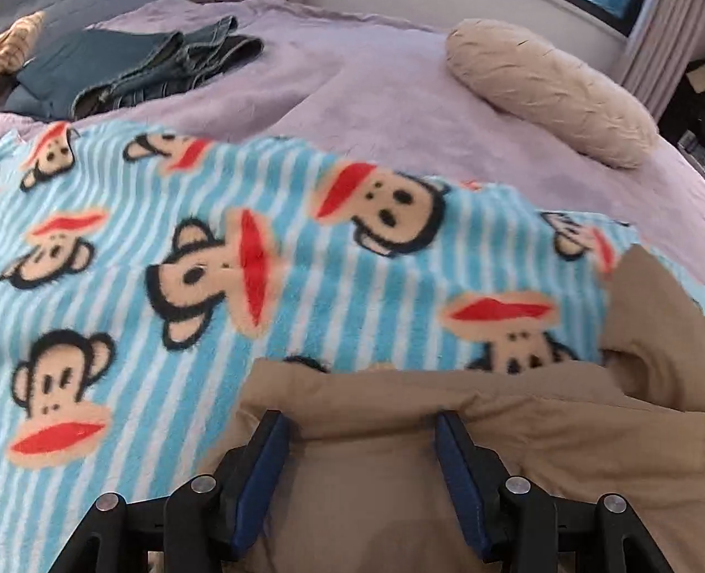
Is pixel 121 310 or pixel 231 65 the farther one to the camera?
pixel 231 65

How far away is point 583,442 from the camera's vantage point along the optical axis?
0.093 meters

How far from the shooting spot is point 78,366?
11.7 cm

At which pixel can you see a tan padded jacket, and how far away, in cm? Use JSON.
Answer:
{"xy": [551, 452], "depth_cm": 9.7}

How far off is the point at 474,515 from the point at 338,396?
6.2cm

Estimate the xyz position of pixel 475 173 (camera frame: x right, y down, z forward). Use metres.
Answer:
(0.097, -0.092, 0.246)

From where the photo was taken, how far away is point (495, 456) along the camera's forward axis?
7.9 cm

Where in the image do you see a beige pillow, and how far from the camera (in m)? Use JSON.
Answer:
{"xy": [551, 92], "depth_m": 0.298}

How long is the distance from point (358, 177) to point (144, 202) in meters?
0.131

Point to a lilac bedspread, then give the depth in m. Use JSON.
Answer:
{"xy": [369, 75], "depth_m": 0.369}

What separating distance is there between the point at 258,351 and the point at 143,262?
0.085 meters

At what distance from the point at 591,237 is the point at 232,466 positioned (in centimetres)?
24.2

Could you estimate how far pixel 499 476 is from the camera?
0.071m

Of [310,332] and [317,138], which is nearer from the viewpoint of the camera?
[310,332]

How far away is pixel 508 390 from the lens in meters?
0.110

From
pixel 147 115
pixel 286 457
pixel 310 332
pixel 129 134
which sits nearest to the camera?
pixel 286 457

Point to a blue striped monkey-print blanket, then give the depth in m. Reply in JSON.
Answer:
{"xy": [136, 297], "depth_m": 0.141}

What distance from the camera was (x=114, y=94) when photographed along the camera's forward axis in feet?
1.028

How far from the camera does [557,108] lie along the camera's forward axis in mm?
304

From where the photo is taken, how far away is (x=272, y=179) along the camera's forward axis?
18.8 cm

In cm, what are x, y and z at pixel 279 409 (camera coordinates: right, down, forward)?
(-2.6, 4.2, 11.0)
